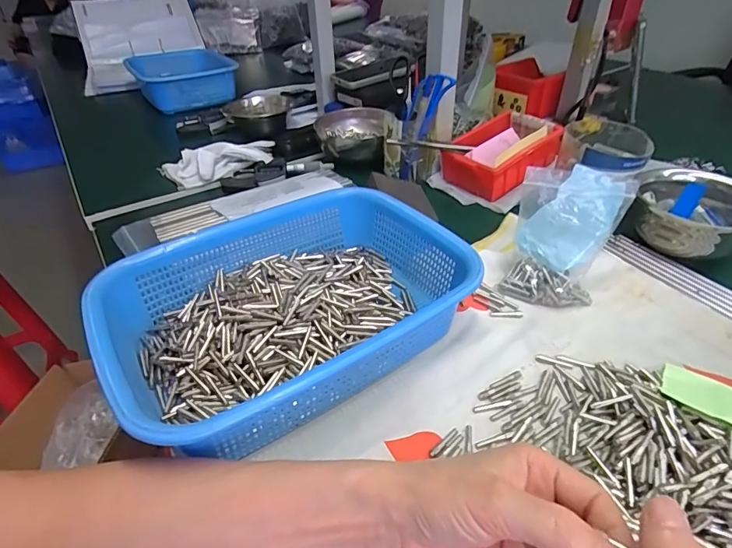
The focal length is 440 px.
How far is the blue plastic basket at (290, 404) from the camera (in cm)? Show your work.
Endpoints: (100, 385), (477, 252)
Actual size ≈ 34.3 cm
Size in pixels = sqrt((477 - 100)^2 + (385 - 252)^2) = 400 px
Depth = focal length * actual size / size in pixels = 440 * 34.3 / 400 = 37.7 cm
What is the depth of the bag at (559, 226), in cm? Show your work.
Endpoints: (586, 166), (549, 307)
Actual size ≈ 13.6 cm
Size in pixels = sqrt((586 - 549)^2 + (307 - 166)^2) = 146 px
Depth = focal length * actual size / size in pixels = 440 * 13.6 / 146 = 41.0 cm
